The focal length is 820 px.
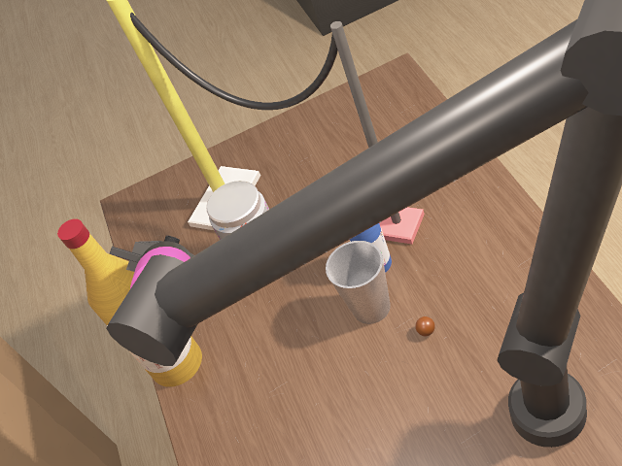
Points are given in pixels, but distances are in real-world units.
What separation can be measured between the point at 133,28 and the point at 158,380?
0.465 meters

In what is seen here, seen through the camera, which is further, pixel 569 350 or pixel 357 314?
pixel 357 314

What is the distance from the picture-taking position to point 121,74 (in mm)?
2847

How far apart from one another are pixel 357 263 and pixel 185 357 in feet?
0.860

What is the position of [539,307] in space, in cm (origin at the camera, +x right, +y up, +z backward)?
(20.8, -6.7, -73.6)

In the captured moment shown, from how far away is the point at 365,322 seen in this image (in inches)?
43.38

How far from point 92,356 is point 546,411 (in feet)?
4.772

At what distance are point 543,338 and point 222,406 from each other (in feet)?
1.571

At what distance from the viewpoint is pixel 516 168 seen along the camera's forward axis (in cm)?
209.9

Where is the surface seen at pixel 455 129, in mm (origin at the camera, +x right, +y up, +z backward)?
(95, 68, -538)

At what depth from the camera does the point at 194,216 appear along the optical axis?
130.4cm

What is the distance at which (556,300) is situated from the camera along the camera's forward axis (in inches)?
28.18

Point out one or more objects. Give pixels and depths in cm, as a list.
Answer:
- cup (356,271): 110.1 cm
- ball (425,326): 104.9 cm

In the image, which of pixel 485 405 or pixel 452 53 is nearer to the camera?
pixel 485 405

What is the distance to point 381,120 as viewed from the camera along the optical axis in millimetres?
1345

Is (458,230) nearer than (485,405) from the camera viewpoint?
No

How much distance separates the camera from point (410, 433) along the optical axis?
0.988 metres

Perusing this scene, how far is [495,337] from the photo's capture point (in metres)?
1.037
